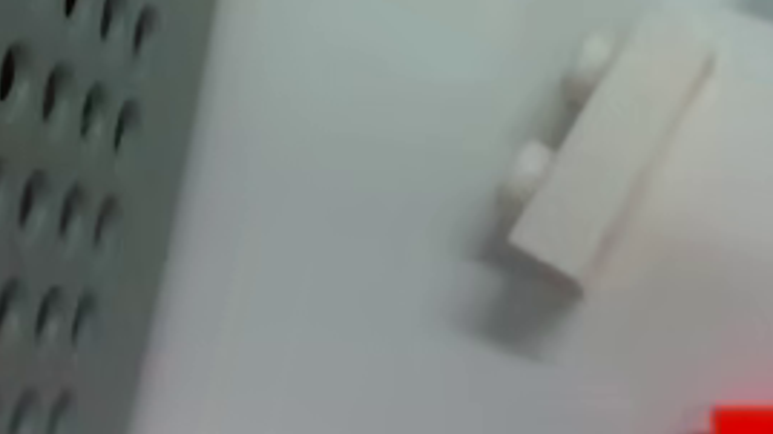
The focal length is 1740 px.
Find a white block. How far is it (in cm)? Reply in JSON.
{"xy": [573, 188], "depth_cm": 19.9}
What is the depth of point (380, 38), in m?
0.221
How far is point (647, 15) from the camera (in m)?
0.203
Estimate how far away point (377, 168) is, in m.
0.218
